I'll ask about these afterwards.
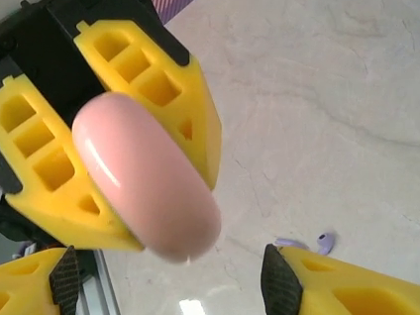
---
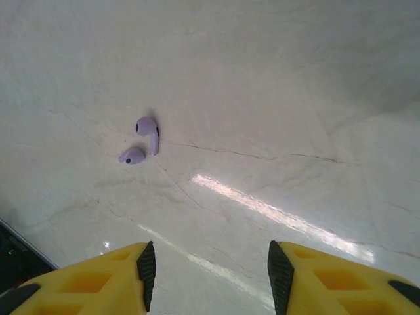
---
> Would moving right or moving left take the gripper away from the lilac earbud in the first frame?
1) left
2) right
1)
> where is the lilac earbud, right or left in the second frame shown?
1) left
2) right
1)
